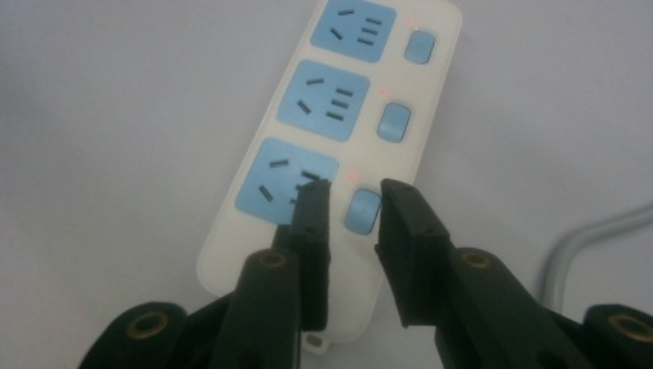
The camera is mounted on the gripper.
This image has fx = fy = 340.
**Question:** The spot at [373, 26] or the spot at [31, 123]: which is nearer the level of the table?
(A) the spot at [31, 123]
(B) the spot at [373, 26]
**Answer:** A

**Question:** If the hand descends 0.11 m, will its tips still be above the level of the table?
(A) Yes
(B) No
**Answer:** B

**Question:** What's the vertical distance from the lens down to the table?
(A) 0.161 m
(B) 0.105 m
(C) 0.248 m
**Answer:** A

